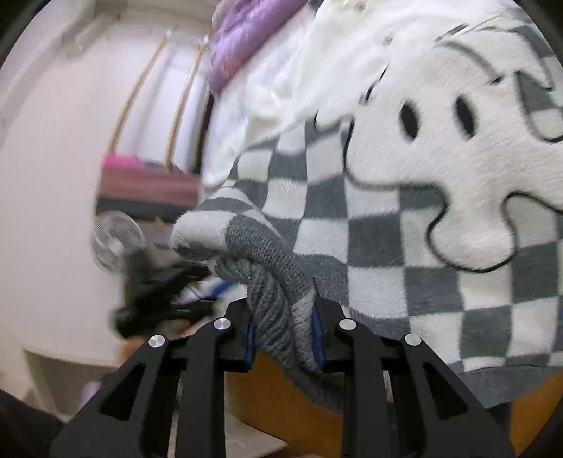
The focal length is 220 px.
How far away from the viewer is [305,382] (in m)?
0.088

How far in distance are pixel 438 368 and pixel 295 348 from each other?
61 millimetres

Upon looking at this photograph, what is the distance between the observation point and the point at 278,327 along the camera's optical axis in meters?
0.087

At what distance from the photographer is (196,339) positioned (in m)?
0.066

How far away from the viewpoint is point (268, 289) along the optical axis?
9.1 centimetres

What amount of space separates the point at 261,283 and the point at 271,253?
0.045ft

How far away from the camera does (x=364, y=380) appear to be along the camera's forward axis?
50 millimetres

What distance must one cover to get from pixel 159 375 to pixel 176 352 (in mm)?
13

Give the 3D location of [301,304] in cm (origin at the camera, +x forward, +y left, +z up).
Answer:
(9.3, -0.8, -3.2)

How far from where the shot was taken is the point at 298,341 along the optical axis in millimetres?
87

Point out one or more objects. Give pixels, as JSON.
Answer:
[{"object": "wooden floor", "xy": [282, 395]}, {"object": "checked sweater", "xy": [369, 218]}, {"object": "grey ribbed hem", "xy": [271, 282]}, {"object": "fan", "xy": [116, 243]}]

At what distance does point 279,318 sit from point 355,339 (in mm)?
35

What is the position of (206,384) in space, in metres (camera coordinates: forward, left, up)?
(0.047, 0.022, -0.043)

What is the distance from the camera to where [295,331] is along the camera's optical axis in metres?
0.089

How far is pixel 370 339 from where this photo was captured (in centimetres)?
6.7
